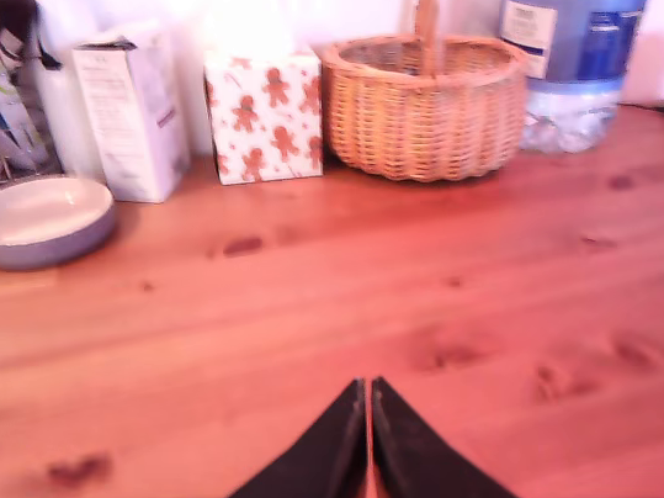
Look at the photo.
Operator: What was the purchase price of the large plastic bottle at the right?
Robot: The price of the bottle cannot be determined from the photo.
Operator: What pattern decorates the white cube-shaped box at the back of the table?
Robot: Reddish-brown gingerbread figures
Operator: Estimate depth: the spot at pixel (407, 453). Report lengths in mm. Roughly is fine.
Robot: 92 millimetres
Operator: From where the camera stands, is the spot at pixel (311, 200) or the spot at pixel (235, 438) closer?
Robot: the spot at pixel (235, 438)
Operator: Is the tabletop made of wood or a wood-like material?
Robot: Yes, it is.
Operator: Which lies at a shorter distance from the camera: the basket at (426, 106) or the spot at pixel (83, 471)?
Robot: the spot at pixel (83, 471)
